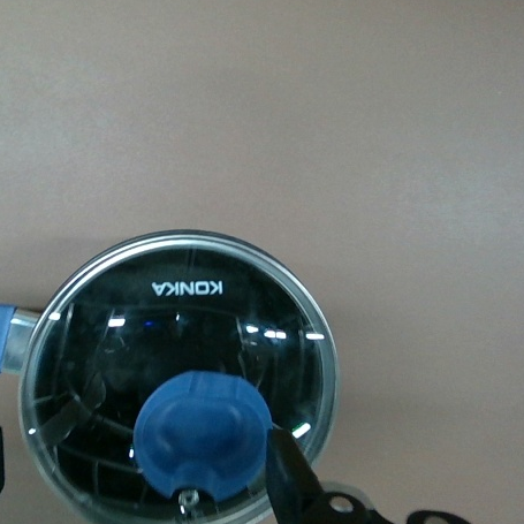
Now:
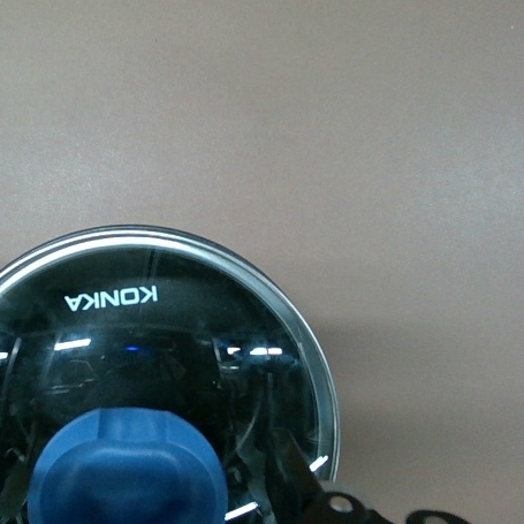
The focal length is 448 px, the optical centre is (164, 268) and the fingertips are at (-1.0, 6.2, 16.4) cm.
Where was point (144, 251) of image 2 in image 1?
[214, 254]
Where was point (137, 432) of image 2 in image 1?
[216, 390]
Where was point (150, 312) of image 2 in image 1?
[215, 301]
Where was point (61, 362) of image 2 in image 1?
[144, 332]
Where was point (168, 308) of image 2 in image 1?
[229, 299]
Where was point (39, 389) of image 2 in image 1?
[125, 350]
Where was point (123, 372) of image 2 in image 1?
[191, 343]
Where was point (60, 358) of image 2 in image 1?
[144, 329]
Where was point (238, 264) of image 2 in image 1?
[282, 271]
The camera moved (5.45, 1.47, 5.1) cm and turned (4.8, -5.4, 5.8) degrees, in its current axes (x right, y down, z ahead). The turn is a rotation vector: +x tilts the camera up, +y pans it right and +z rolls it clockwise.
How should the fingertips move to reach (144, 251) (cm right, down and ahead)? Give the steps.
Same point in image 1: (214, 254)
Lens distortion: small
Without the rotation = (214, 254) rotated by (-4.8, 5.4, -5.8) degrees = (258, 284)
Disparity in x = 258 - 144 = 114 px
Pixels from centre = 258 - 164 = 94 px
Depth = (focal length * move right - pixels from centre * move ahead) / disparity = (448 * 5.45 - 94 * 5.1) / 114 = (2441.6 - 479.4) / 114 = 1962.2 / 114 = 17.2 cm
Right of the camera = (x - centre x) * depth / focal length = (144 - 164) * 17.2 / 448 = -0.8 cm
Down from the camera = (y - centre y) * depth / focal length = (251 - 268) * 17.2 / 448 = -0.7 cm
From the fingertips = (right, down, depth) - fingertips = (-0.8, -0.7, 17.2) - (-1.0, 6.2, 16.4) = (0.2, -6.9, 0.8) cm
Is that point where the fingertips would close? no
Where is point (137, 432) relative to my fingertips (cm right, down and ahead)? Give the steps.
Same point in image 1: (216, 390)
Lens distortion: small
Without the rotation = (216, 390) rotated by (-4.8, 5.4, -5.8) degrees = (276, 425)
Disparity in x = 276 - 137 = 139 px
Pixels from centre = 276 - 164 = 112 px
Depth = (focal length * move right - pixels from centre * move ahead) / disparity = (448 * 5.45 - 112 * 5.1) / 139 = (2441.6 - 571.2) / 139 = 1870.4 / 139 = 13.5 cm
Right of the camera = (x - centre x) * depth / focal length = (137 - 164) * 13.5 / 448 = -0.8 cm
Down from the camera = (y - centre y) * depth / focal length = (432 - 268) * 13.5 / 448 = 4.9 cm
From the fingertips = (right, down, depth) - fingertips = (-0.8, 4.9, 13.5) - (-1.0, 6.2, 16.4) = (0.2, -1.3, -2.9) cm
Is that point where the fingertips would close? maybe
